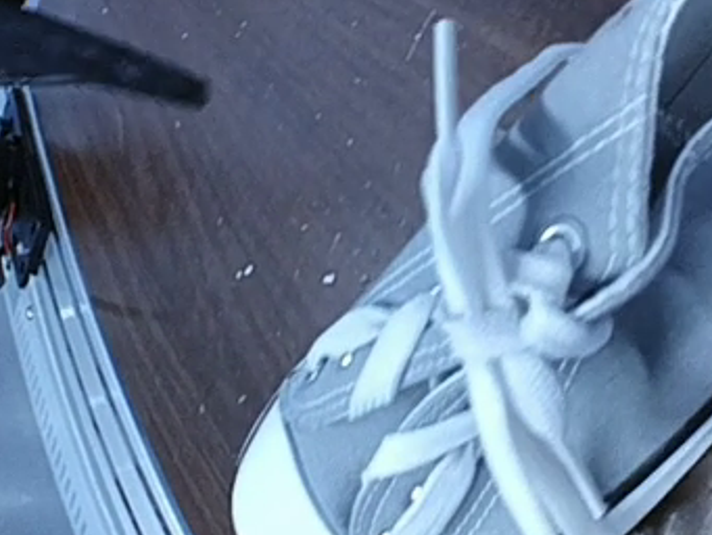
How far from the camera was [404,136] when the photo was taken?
0.226m

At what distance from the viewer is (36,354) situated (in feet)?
1.589

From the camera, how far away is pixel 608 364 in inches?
5.20

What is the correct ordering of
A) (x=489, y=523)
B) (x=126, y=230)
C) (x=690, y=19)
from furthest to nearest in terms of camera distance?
(x=126, y=230), (x=489, y=523), (x=690, y=19)

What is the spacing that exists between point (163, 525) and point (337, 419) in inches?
8.58

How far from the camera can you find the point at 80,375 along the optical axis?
16.69 inches

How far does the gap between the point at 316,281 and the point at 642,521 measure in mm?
141

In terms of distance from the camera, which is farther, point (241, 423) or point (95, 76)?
point (241, 423)

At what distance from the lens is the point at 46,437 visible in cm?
46.6

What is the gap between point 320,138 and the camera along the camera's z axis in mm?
259

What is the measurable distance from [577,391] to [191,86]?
0.097 metres

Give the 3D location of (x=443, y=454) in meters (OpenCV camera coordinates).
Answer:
(0.018, 0.040, 0.147)

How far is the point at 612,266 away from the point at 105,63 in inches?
3.87

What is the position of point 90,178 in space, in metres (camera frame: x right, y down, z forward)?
(-0.171, -0.054, 0.433)

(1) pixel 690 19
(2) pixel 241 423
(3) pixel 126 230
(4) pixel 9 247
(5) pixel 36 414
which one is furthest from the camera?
(4) pixel 9 247

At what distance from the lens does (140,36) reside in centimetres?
39.8

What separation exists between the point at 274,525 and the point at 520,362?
0.107 meters

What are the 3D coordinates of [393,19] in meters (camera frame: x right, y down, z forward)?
(0.011, -0.085, 0.235)

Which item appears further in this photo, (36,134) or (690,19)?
(36,134)

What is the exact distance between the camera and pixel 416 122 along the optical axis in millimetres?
223

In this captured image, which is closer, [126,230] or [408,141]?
[408,141]

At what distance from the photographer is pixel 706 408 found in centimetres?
12.3
